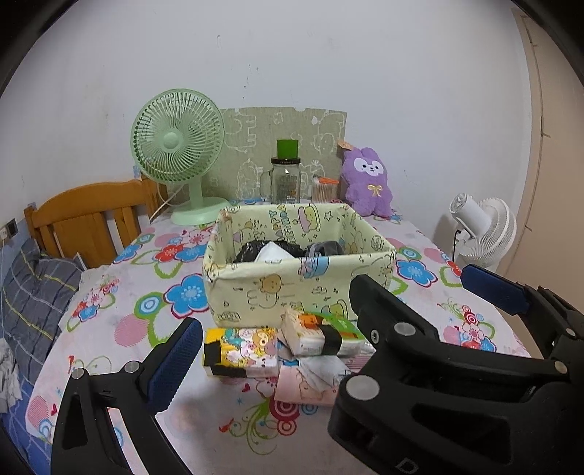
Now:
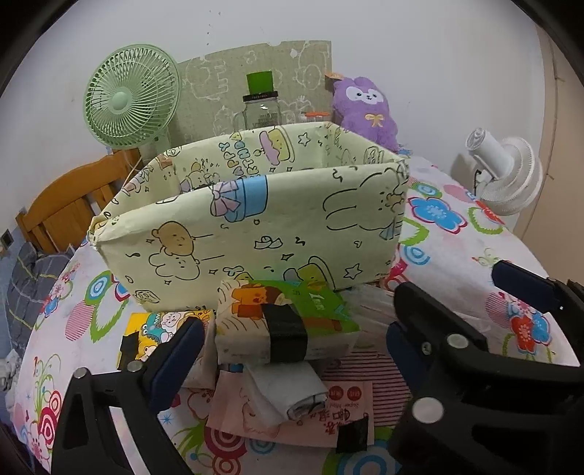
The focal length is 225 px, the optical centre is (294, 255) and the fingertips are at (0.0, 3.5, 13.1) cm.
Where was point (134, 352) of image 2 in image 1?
[218, 354]
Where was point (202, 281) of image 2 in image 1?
[274, 309]
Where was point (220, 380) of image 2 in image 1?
[281, 371]
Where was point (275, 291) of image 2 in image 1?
[319, 317]
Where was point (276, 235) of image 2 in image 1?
[324, 287]
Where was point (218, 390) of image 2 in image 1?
[281, 376]
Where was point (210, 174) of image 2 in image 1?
[258, 232]
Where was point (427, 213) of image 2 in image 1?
[408, 272]
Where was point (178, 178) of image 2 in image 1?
[232, 230]
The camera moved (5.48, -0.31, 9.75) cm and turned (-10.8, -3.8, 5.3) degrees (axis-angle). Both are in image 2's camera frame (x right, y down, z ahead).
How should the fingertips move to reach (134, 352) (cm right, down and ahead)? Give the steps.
Same point in image 1: (218, 354)
Lens distortion: too large to triangulate
Estimated depth ≈ 11.1 cm
Right of the camera ≈ -10.6 cm
Down from the camera ≈ 6.5 cm
From the fingertips = (right, down, depth) - fingertips = (-10.6, 6.5, 11.1) - (0.0, 3.5, 13.1) = (-10.6, 3.0, -2.0) cm
Is that point where the fingertips would close? no
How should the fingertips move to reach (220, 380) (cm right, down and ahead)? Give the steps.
Same point in image 1: (281, 371)
Lens distortion: too large to triangulate
Estimated depth ≈ 11.6 cm
Right of the camera ≈ -4.5 cm
Down from the camera ≈ 7.6 cm
From the fingertips = (right, down, depth) - fingertips = (-4.5, 7.6, 11.6) - (0.0, 3.5, 13.1) = (-4.5, 4.1, -1.5) cm
Is that point where the fingertips would close? no
